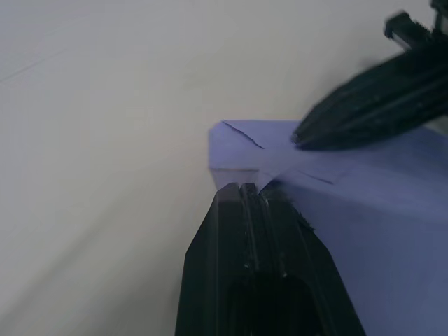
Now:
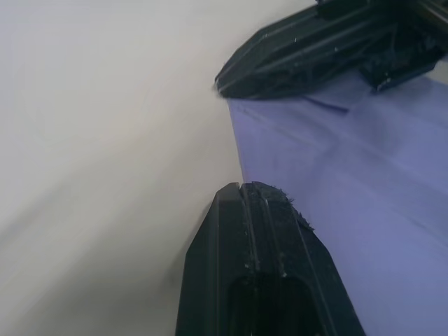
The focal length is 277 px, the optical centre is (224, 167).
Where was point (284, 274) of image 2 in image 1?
on the gripper
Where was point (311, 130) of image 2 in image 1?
hidden
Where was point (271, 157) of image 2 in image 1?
hidden
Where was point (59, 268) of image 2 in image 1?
out of view
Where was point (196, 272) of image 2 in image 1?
on the gripper
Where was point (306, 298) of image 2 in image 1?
on the gripper
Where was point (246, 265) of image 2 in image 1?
on the gripper
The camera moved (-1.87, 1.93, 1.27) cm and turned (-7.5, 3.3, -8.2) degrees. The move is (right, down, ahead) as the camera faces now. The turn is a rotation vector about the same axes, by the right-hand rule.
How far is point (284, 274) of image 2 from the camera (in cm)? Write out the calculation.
Same point in image 1: it moves with the camera, so can't triangulate
Estimated depth ≈ 5.6 cm
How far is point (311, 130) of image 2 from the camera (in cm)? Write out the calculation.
Same point in image 1: hidden, so can't triangulate
Estimated depth ≈ 11.4 cm
